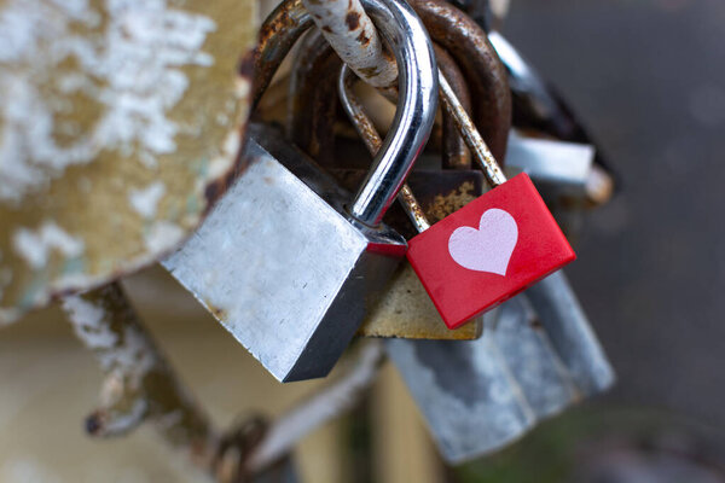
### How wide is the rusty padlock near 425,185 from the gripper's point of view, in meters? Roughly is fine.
It measures about 0.06 m.

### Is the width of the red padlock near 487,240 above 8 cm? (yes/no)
no

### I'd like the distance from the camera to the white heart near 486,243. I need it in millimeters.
Somewhere near 226 mm.

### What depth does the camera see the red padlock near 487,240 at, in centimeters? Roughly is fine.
Roughly 23 cm from the viewpoint.

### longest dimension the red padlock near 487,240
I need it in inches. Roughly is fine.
3 in.

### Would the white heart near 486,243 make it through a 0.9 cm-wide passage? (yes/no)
no

